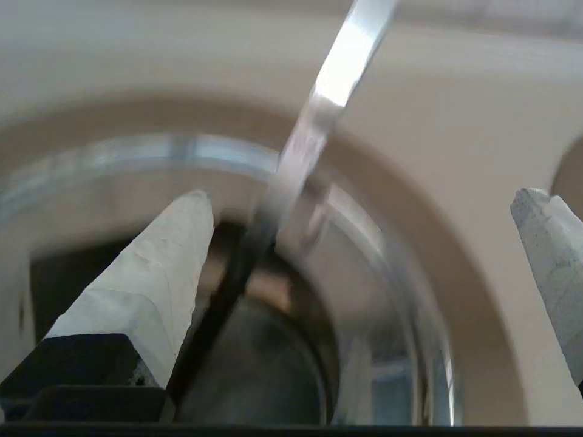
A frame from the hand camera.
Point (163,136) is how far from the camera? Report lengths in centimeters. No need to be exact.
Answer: 24 centimeters
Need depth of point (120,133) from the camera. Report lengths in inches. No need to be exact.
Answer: 9 inches
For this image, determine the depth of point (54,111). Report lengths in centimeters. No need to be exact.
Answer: 23 centimeters
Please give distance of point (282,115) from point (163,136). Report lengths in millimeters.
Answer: 73 millimeters
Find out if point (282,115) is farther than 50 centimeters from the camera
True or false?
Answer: False
